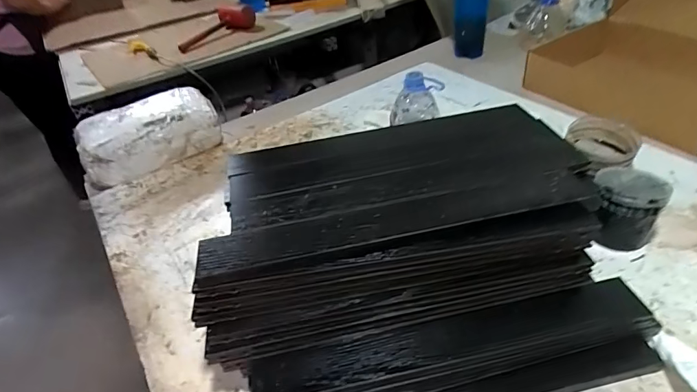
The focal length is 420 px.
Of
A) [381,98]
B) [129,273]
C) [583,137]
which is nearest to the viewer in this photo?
[129,273]

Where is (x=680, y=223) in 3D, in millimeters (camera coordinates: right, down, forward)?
(463, 39, 586)

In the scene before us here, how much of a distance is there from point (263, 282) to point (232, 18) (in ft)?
5.527

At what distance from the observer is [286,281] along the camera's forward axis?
0.397 meters

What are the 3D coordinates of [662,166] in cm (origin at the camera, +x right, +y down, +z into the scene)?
(49.9, -4.7, 66.7)

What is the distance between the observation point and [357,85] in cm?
105.5

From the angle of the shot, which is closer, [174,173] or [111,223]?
[111,223]

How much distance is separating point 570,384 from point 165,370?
437 millimetres

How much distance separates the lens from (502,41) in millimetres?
1078

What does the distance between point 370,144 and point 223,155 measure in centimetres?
43.7

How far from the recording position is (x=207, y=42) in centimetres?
166.4

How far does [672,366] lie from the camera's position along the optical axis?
0.409 meters

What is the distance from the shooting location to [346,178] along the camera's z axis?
1.535 ft

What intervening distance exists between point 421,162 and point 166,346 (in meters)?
0.378

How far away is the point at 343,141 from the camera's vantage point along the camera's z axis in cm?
54.4

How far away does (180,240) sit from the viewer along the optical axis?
670mm

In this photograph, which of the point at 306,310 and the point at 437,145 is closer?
the point at 306,310

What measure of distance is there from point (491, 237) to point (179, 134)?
665 mm

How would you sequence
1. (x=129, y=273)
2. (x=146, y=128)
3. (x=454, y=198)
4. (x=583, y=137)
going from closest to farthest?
1. (x=454, y=198)
2. (x=129, y=273)
3. (x=583, y=137)
4. (x=146, y=128)

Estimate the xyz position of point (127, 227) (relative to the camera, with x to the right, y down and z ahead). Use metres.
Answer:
(-0.375, 0.053, 0.712)

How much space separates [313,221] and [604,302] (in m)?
0.311

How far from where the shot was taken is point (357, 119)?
3.161 ft
